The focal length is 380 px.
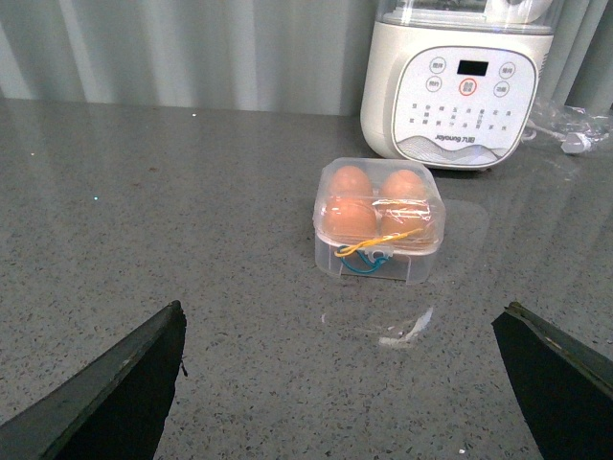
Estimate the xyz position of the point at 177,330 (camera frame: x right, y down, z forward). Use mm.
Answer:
(-32, 24, 95)

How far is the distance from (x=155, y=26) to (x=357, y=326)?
64.4 centimetres

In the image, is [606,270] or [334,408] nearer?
[334,408]

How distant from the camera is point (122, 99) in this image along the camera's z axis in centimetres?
72.7

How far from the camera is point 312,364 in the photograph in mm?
234

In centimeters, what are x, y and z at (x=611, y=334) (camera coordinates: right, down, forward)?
(21.5, 7.0, 26.6)

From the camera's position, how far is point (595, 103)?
0.667m

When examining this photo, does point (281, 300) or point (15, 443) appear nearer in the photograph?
point (15, 443)

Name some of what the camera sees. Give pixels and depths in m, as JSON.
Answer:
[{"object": "box", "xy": [379, 220], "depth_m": 0.285}]

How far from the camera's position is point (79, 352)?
233 mm

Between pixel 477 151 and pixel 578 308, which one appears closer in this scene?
pixel 578 308

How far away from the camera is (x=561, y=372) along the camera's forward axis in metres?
0.078

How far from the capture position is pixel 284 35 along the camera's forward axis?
664mm

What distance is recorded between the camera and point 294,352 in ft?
0.790

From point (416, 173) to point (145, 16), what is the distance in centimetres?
58.0

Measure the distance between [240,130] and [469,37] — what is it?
0.357 meters

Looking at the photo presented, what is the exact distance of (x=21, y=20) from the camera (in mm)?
656

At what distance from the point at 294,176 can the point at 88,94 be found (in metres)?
0.508
